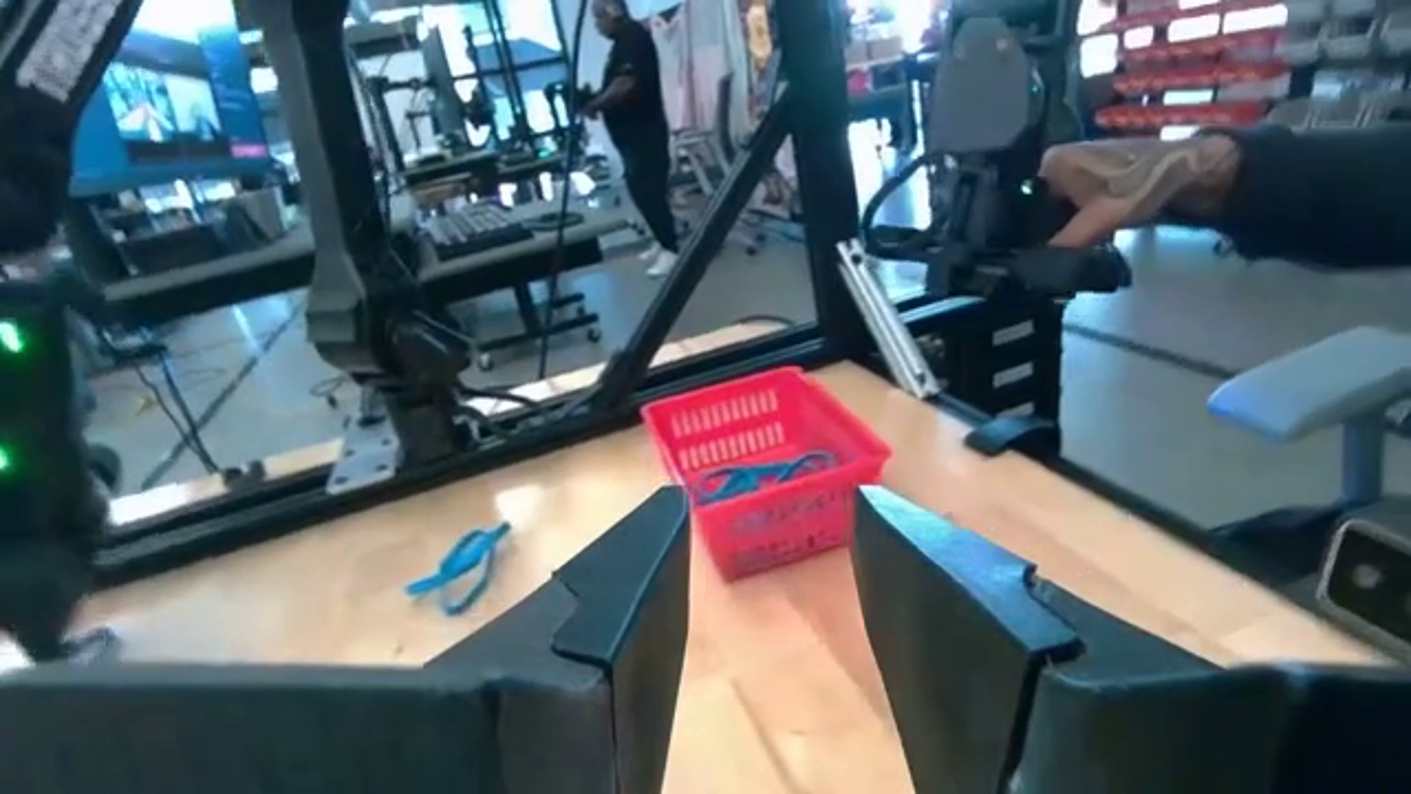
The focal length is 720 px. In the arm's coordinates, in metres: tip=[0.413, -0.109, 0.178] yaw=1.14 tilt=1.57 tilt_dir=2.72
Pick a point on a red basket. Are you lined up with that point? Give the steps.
Red basket: pixel (766, 417)
Going straight down, the gripper lands: below the image
Error right in the image ≈ -0.002 m
Error up in the image ≈ 0.373 m
Image right, in the arm's axes = (cos(yaw), sin(yaw)) = (cos(1.14), sin(1.14)) = (0.418, 0.909)
Image up, in the arm's axes = (-sin(yaw), cos(yaw)) = (-0.909, 0.418)
Move = error right · image right + error up · image up = -0.002 · (0.418, 0.909) + 0.373 · (-0.909, 0.418) = (-0.340, 0.154) m
Target = tip + move = (0.413, -0.109) + (-0.340, 0.154) = (0.073, 0.045) m
Distance to move = √((-0.340)² + 0.154²) = 0.373 m
Lined up (within 0.02 m)? 0.373 ≥ 0.02, so no
